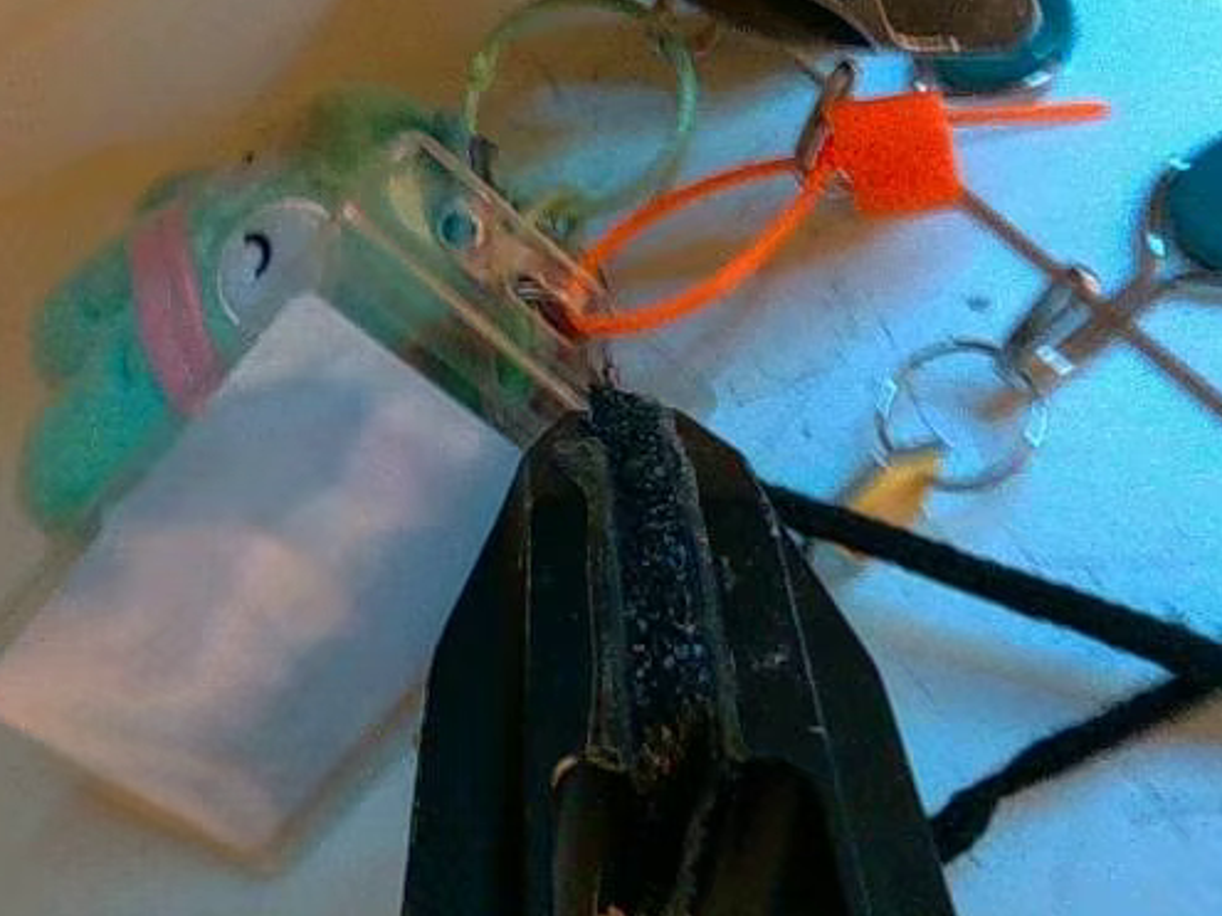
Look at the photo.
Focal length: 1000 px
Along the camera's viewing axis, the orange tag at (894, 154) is 12.4 centimetres out.
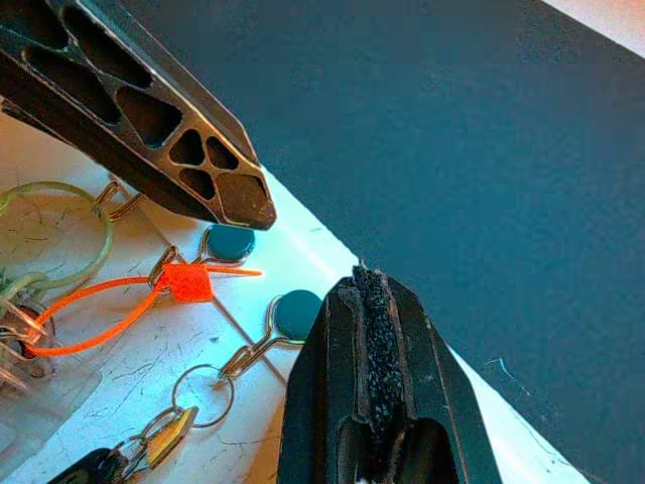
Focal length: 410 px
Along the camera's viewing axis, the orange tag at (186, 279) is 16.7 centimetres out.
